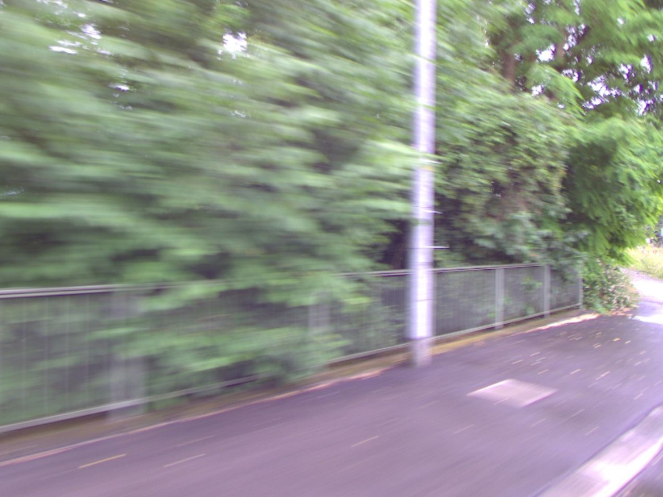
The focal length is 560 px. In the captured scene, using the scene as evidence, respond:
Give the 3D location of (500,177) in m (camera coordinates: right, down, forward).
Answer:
(2.57, -1.06, 9.04)

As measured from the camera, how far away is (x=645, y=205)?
1205cm

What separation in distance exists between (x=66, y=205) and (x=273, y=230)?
172 centimetres

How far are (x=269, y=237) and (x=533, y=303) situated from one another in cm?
713

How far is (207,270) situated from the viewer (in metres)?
4.88

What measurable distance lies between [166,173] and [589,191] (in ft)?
29.8

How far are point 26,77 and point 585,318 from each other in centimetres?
1025

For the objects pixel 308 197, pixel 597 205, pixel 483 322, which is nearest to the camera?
pixel 308 197

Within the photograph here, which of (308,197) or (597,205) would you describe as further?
(597,205)

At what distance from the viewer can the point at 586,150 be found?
1060 centimetres

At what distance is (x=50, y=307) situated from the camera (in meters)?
3.74

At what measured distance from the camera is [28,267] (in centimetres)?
373

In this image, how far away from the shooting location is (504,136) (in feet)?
29.9

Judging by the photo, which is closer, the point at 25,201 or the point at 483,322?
the point at 25,201

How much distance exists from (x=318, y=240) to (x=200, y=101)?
5.92 feet

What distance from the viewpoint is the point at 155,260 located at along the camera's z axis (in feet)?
13.4

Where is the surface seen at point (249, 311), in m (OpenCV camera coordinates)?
(-0.75, 0.55, 5.06)

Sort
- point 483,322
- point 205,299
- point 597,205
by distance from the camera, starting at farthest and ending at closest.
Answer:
point 597,205 → point 483,322 → point 205,299

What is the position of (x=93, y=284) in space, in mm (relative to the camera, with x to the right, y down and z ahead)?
(-1720, 256, 3909)

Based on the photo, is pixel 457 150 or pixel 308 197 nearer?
pixel 308 197

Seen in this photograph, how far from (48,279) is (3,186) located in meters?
0.74

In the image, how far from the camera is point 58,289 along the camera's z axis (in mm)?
3757

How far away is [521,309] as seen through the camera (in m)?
10.00
